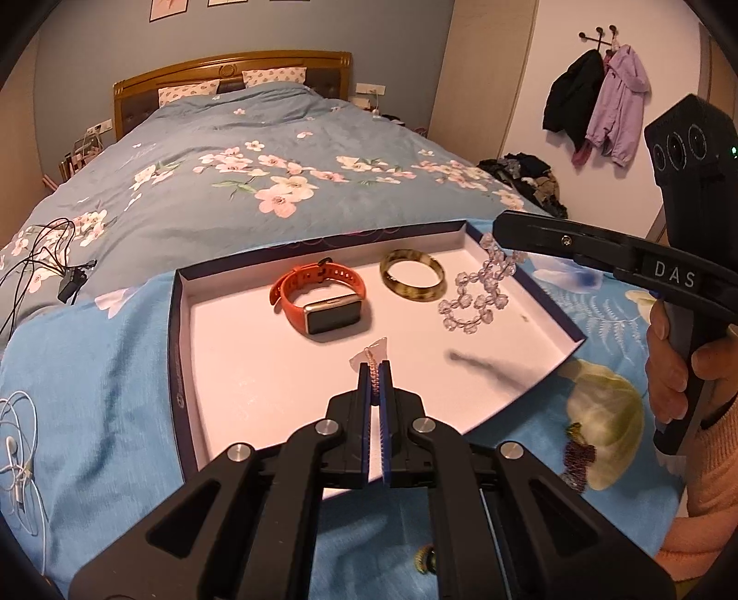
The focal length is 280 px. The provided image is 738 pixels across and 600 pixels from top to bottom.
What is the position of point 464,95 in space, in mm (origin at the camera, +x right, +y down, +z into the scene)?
(746, -1639, 1791)

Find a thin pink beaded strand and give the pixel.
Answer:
(370, 358)

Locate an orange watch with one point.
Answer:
(318, 300)

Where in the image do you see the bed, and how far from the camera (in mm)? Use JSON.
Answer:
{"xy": [277, 153], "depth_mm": 689}

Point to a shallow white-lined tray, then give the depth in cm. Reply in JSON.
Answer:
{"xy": [185, 360], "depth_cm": 15.5}

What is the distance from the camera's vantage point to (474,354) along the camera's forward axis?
0.682ft

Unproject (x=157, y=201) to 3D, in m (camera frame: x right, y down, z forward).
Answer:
(-0.389, -0.174, 0.384)

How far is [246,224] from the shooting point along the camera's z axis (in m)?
0.390

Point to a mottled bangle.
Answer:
(413, 276)

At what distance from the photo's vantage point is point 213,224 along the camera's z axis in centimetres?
37.1

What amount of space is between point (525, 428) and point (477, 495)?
0.150 m

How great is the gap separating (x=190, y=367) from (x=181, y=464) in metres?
0.081

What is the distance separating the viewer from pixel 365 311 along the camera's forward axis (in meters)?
0.223

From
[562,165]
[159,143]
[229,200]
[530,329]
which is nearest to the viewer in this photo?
[530,329]

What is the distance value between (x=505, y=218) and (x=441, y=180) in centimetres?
66.9

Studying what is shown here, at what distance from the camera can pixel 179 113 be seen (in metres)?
1.092

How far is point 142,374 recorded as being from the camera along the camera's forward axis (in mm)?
146

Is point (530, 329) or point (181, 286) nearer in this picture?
point (181, 286)

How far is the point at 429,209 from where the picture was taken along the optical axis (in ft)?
1.784

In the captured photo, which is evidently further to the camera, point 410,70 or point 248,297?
point 410,70

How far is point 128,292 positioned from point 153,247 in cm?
17.6

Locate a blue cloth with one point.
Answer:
(92, 393)

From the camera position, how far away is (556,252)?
118mm
